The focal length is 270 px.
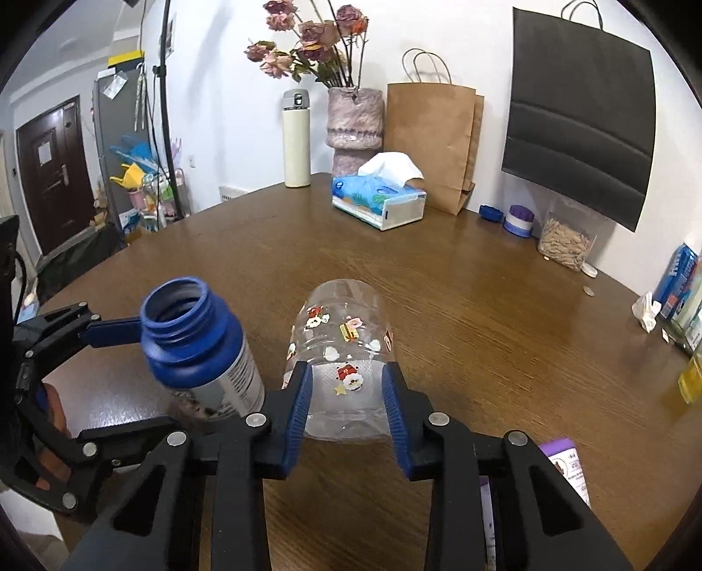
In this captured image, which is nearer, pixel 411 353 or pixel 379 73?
pixel 411 353

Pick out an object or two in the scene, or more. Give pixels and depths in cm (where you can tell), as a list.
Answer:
- clear sticker-printed cup (345, 365)
- brown bench (461, 308): 26.4 cm

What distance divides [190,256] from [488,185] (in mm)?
560

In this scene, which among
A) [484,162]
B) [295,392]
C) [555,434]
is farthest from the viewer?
[484,162]

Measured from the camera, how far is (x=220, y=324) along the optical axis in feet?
0.41

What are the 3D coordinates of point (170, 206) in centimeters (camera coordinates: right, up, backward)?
(-110.9, 57.5, -136.3)

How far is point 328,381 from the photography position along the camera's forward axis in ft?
0.39

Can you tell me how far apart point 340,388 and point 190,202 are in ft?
6.05

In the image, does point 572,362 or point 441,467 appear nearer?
point 441,467

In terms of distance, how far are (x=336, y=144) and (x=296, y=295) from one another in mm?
408

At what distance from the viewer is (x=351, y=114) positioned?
463 mm

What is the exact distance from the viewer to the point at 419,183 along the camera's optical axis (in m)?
0.41

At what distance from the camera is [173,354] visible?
10.7 cm

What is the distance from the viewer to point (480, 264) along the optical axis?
0.34m

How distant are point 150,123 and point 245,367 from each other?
103.34 inches

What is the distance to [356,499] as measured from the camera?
0.416ft

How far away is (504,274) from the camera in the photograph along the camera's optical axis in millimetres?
321

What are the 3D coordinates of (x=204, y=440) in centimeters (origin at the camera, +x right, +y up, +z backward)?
(-4.5, -4.5, -6.8)
